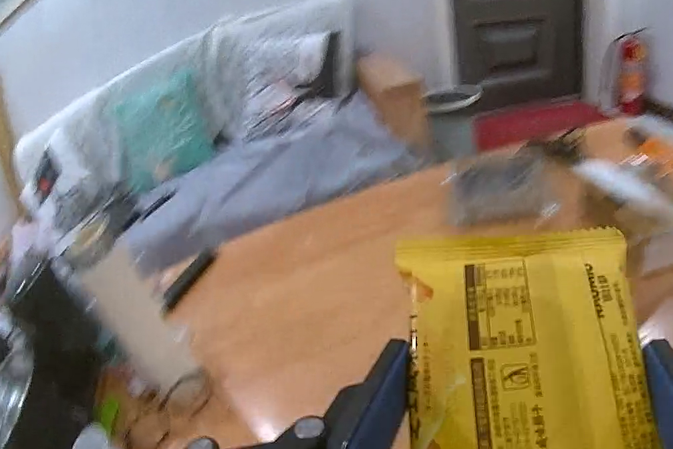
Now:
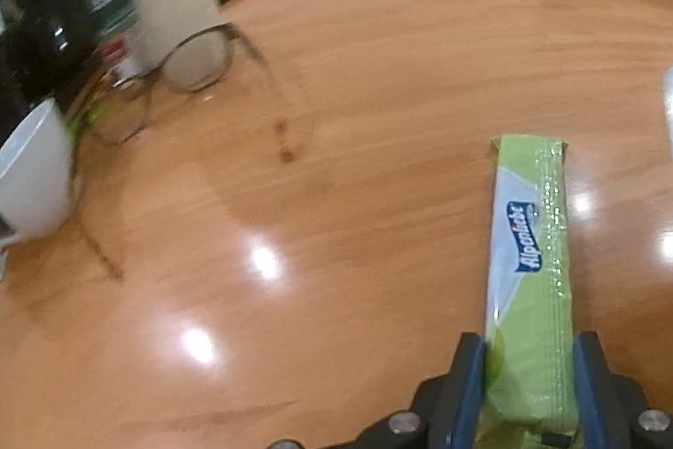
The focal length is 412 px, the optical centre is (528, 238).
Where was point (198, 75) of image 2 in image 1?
[192, 399]
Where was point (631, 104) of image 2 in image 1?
hidden
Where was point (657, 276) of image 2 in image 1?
out of view
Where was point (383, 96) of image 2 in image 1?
hidden
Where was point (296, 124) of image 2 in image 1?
out of view
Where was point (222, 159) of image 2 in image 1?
out of view
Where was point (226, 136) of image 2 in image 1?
out of view
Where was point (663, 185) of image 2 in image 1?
out of view
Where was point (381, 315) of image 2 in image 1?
out of view
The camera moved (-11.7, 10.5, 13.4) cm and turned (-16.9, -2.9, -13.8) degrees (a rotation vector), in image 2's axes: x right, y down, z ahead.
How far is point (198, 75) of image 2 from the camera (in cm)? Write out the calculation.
In image 1: (192, 399)
Lens distortion: too large to triangulate
Estimated depth: about 20.9 cm
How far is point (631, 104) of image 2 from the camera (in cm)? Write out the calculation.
In image 1: hidden, so can't triangulate
Estimated depth: about 23.1 cm
